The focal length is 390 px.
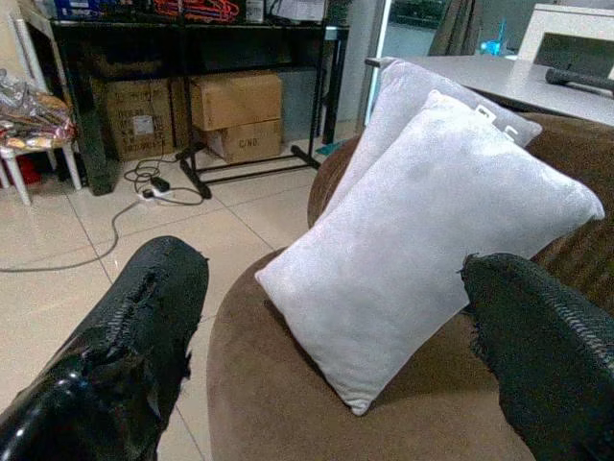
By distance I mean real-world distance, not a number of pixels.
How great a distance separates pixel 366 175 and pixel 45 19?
1499 millimetres

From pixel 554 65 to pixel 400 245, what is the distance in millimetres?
1238

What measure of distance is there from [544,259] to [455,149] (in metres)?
0.295

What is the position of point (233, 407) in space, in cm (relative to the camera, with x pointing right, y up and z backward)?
(-10.8, -26.1, -55.6)

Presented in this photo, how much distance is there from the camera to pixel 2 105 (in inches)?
56.99

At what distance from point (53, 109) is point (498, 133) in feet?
5.546

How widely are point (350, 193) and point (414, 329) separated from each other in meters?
0.215

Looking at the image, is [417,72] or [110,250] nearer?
[417,72]

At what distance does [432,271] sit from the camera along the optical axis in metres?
0.486

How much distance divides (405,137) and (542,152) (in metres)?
0.321

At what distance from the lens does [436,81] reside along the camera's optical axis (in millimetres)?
649

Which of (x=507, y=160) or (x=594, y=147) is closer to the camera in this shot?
(x=507, y=160)

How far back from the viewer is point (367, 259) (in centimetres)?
51.6

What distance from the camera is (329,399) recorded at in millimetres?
554

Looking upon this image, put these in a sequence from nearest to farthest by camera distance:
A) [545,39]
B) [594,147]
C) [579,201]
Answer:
[579,201] < [594,147] < [545,39]

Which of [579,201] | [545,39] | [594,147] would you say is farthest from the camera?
[545,39]

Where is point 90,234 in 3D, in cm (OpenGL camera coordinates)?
(-85.1, -3.5, -150.7)

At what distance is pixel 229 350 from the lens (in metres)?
0.637

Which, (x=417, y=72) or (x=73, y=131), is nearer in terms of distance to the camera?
(x=417, y=72)

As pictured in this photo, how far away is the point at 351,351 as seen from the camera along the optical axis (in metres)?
0.520

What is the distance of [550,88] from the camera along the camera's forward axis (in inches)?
38.78

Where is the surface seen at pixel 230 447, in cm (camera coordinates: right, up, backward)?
(-10.5, -29.7, -51.9)

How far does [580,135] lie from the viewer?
2.234 feet
